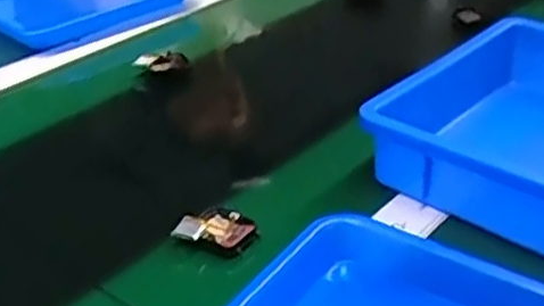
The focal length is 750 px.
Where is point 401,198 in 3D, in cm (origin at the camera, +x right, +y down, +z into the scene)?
(9.5, 3.3, 55.8)

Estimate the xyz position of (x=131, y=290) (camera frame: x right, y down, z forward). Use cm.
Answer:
(-9.9, 9.7, 52.6)

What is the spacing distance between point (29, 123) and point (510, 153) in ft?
1.581

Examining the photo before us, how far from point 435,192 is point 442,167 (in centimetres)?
2.8

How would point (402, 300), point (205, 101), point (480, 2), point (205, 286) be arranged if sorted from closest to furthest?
point (402, 300) < point (205, 286) < point (480, 2) < point (205, 101)

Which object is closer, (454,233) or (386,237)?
(386,237)

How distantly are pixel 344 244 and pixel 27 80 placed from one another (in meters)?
0.411

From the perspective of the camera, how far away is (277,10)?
1.116m

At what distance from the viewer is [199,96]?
1392mm

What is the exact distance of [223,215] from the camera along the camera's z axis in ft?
1.762

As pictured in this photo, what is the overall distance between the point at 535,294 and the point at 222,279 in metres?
0.202

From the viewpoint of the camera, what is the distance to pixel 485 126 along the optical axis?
28.11 inches

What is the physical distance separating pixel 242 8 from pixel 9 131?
0.480m

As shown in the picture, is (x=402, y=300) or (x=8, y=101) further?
(x=8, y=101)

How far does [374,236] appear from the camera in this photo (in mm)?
482

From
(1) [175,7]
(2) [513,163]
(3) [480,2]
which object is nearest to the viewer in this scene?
(2) [513,163]

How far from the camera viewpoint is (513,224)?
0.499 metres

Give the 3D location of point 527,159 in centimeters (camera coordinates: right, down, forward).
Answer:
(23.8, 0.6, 71.0)

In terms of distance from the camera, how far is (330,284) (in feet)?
1.553

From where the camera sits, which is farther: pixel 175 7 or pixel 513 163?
pixel 175 7

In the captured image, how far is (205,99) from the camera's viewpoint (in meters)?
1.397

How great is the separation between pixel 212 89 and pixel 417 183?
2.914 ft

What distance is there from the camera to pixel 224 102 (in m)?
1.422
